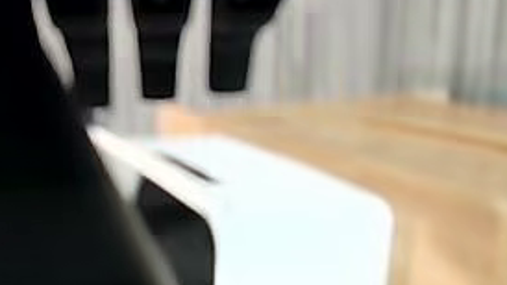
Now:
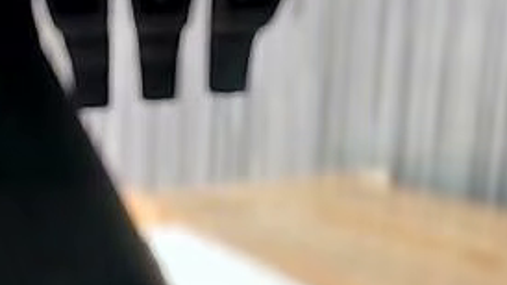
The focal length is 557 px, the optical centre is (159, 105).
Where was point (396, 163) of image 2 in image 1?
[455, 77]
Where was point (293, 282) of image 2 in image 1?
[313, 166]
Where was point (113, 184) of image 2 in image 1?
on the gripper
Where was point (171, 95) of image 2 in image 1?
on the gripper
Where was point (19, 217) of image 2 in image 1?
on the gripper
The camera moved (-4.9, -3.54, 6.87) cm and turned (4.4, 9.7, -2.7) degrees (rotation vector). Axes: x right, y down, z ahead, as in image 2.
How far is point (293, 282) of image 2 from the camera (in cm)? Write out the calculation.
Same point in image 1: (313, 166)
Lens distortion: small
With the camera's turn undone = (313, 166) rotated by (-4.4, -9.7, 2.7) degrees = (212, 212)
Shift in x = 212 − 293 = -81 px
Pixels from centre = 212 − 159 = 53 px
Depth = (focal length × move right − pixels from centre × move ahead) / shift = (557 × (-4.9) − 53 × 6.87) / (-81) = (-2729.3 − 364.11) / (-81) = -3093.41 / (-81) = 38.2 cm
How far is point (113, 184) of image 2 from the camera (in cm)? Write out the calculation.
Same point in image 1: it moves with the camera, so can't triangulate
Depth ≈ 7.9 cm
